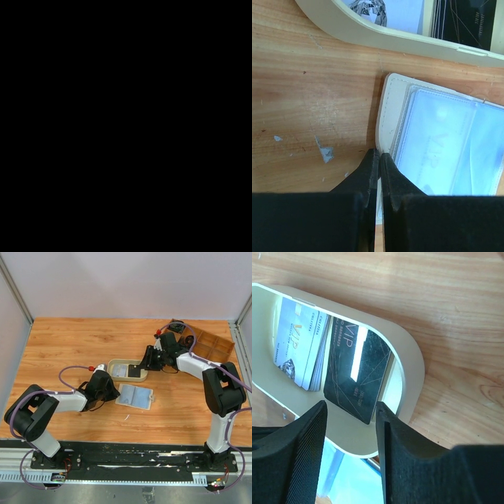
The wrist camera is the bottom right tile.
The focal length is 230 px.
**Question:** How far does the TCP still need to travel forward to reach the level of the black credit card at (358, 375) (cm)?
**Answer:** 4.5 cm.

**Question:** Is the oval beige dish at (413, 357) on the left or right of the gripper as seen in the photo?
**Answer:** Right.

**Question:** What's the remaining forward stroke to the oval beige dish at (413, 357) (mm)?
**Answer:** 26 mm.

